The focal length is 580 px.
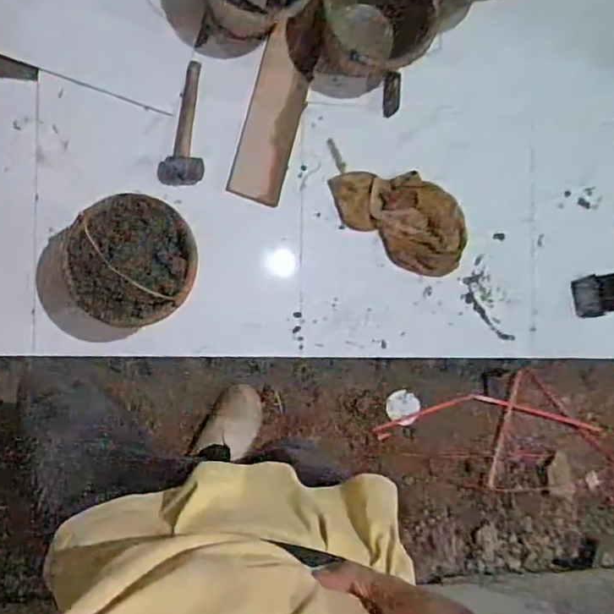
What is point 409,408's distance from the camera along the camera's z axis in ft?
4.69

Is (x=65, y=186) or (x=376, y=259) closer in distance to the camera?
(x=65, y=186)

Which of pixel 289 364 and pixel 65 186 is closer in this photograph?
pixel 65 186

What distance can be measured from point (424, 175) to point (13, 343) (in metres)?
1.02

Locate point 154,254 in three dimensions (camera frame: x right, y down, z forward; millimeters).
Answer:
(-299, -102, 1092)

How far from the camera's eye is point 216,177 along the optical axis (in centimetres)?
129.3

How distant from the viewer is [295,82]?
1.34m

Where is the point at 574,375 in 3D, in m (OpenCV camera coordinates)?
(0.625, 0.167, 1.485)

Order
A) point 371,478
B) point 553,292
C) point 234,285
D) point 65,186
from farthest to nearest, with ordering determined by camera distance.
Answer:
point 553,292 > point 234,285 > point 65,186 > point 371,478

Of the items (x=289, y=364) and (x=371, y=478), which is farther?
(x=289, y=364)

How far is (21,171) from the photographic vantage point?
1155 mm

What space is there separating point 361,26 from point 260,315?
68.2 cm

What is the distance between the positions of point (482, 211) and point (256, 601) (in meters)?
1.25

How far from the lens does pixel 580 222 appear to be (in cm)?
151.9

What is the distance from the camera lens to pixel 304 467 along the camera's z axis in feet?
4.45

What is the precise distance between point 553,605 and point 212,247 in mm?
1080

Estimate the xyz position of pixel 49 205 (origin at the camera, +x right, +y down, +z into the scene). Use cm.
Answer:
(-55.4, -21.7, 118.0)

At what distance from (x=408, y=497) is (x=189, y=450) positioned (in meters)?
0.52

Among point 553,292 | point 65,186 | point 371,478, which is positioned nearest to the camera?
point 371,478

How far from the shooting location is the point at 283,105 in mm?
1332

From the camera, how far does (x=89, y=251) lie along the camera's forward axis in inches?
41.02

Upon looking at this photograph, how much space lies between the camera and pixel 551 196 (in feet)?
5.00

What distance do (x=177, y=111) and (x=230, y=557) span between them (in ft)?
3.45
